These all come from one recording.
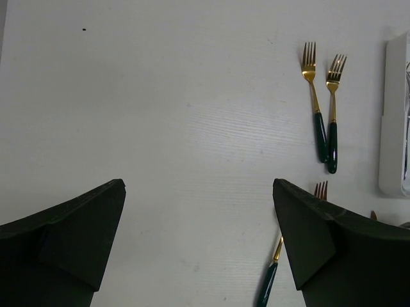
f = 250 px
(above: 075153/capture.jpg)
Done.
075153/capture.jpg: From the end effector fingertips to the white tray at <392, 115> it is 41.5 cm.
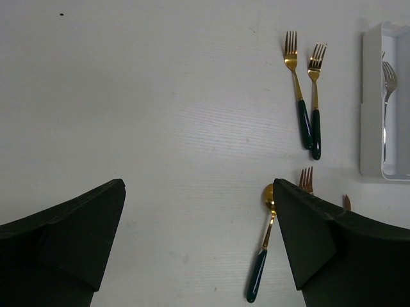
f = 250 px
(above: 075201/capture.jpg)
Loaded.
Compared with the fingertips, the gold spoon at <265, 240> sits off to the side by 9.7 cm to the right.
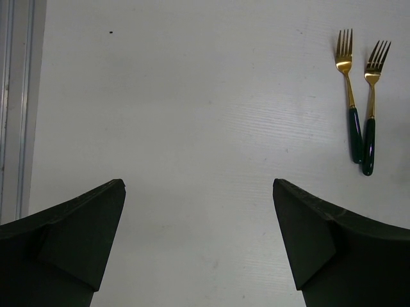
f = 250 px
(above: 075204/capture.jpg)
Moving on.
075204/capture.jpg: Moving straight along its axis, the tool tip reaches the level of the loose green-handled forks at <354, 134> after 16.9 cm.
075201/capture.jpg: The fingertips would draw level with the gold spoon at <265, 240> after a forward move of 5.9 cm.
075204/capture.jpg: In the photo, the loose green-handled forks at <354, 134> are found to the right of the gripper.
